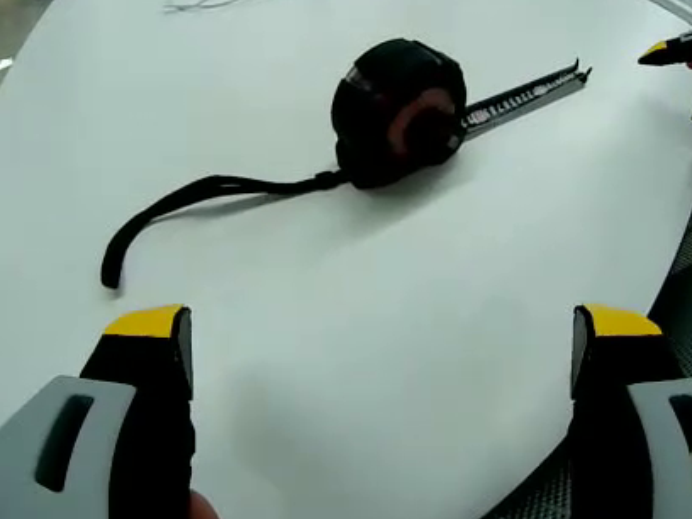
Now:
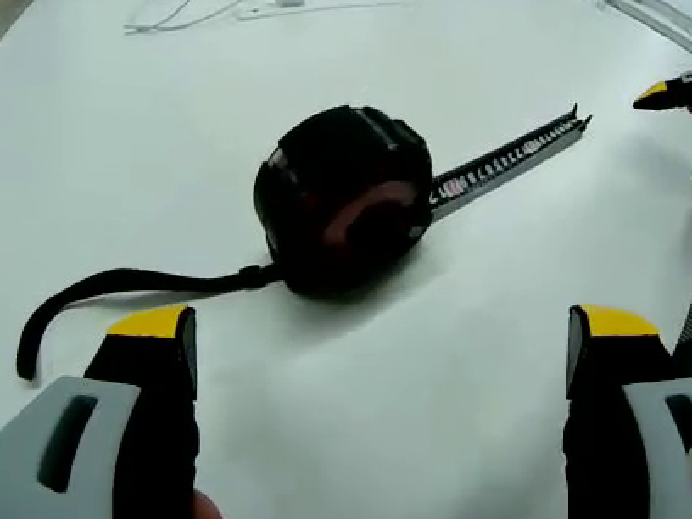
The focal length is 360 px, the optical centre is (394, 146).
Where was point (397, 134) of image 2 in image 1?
[441, 57]
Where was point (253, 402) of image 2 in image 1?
[330, 278]
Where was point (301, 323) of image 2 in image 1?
[366, 214]
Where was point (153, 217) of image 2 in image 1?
[228, 147]
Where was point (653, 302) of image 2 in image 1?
[653, 215]
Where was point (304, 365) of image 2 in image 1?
[371, 246]
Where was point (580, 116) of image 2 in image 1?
[582, 68]
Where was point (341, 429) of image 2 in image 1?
[405, 296]
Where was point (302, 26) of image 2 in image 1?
[332, 1]
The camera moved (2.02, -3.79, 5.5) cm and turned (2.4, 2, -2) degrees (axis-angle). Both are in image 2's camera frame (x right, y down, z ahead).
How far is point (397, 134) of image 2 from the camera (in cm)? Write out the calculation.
Same point in image 1: (441, 57)
Lens distortion: small
Without the rotation = (441, 57) rotated by (-2.4, -2, 2) degrees = (431, 75)
Disparity in y = 75 - 134 = -59 px
Pixels from centre = 75 - 146 = -71 px
Depth = (focal length * move down - pixels from centre * move ahead) / disparity = (360 * (-3.79) - (-71) * 5.5) / (-59) = (-1364.4 - (-390.5)) / (-59) = -973.9 / (-59) = 16.5 cm
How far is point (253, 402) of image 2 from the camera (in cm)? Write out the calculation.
Same point in image 1: (330, 278)
Lens distortion: too large to triangulate
Depth ≈ 12.1 cm
